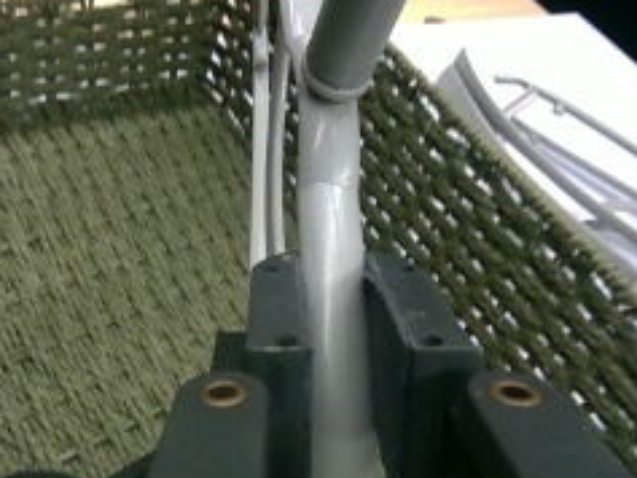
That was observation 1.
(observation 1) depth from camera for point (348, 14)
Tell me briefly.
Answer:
Measured from the camera, point (348, 14) is 106 mm away.
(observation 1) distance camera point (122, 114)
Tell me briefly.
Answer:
The image puts point (122, 114) at a depth of 330 mm.
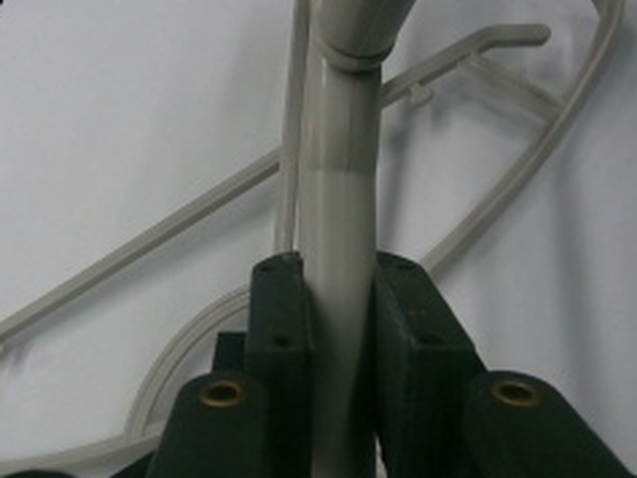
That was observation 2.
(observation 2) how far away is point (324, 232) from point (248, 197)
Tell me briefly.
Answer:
Point (248, 197) and point (324, 232) are 189 mm apart.
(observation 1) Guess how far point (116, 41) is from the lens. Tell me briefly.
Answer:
In camera coordinates, point (116, 41) has a depth of 309 mm.
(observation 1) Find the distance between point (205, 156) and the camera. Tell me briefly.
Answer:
The camera's distance to point (205, 156) comes out to 336 mm.
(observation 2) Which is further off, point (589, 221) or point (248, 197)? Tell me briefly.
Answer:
For point (589, 221) versus point (248, 197), the deeper object is point (248, 197).
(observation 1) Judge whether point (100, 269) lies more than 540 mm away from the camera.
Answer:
No.
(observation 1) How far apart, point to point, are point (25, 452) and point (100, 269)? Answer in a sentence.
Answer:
Measured point to point, point (25, 452) and point (100, 269) are 87 mm apart.
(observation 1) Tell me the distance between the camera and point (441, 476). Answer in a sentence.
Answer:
Relative to the camera, point (441, 476) sits at a depth of 80 mm.
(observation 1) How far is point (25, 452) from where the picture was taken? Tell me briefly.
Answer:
Point (25, 452) has a depth from the camera of 204 mm.
